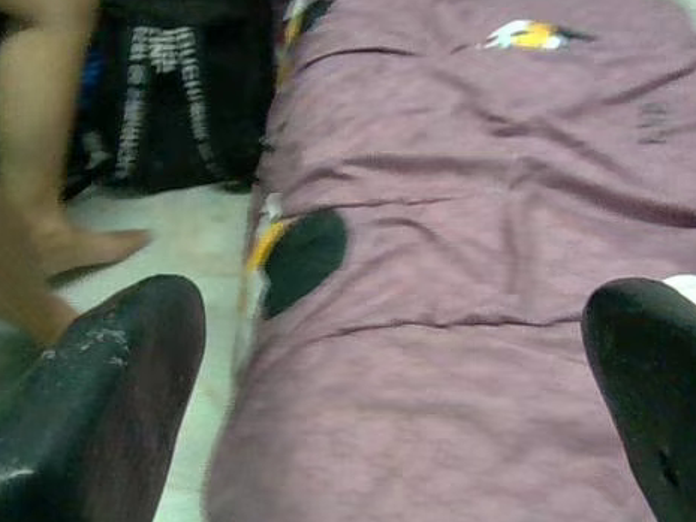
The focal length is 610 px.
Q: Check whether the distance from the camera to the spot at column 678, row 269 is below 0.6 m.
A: yes
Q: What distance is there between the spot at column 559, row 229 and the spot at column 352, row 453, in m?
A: 0.231 m
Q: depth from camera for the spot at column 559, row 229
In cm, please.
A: 43.7 cm
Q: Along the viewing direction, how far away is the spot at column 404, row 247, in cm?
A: 42.2 cm
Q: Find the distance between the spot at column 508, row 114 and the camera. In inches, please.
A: 21.7 in
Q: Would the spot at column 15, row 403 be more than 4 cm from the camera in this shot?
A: yes
